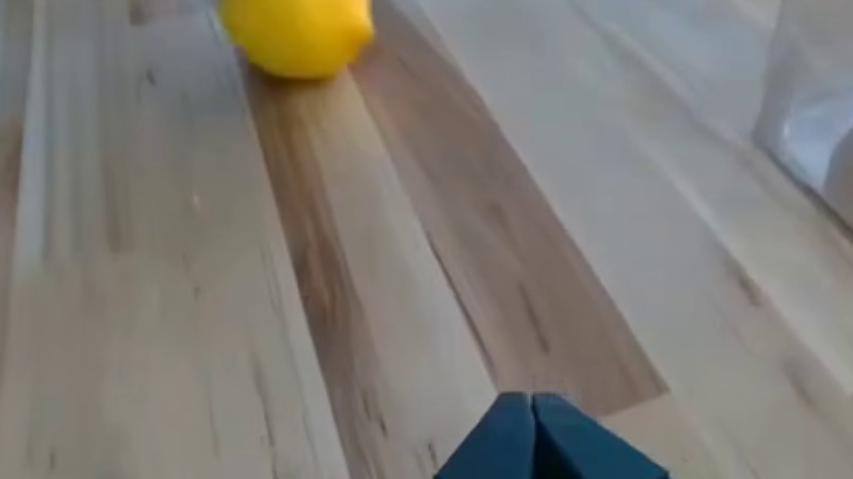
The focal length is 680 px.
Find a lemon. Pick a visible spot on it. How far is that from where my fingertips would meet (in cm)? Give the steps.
Where the fingertips would meet: pixel (539, 422), depth: about 10.9 cm
Lemon: pixel (294, 1), depth: about 25.0 cm
Forward = object depth - fingertip depth = 25.0 - 10.9 = 14.1 cm
Right of the fingertips: about -7.7 cm
Down from the fingertips: about -13.2 cm
Straight-line distance = sqrt(forward^2 + right^2 + down^2) = sqrt(14.1^2 + (-7.7)^2 + (-13.2)^2) = 20.8 cm
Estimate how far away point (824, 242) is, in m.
0.217
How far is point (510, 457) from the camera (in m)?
0.079
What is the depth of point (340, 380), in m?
0.192
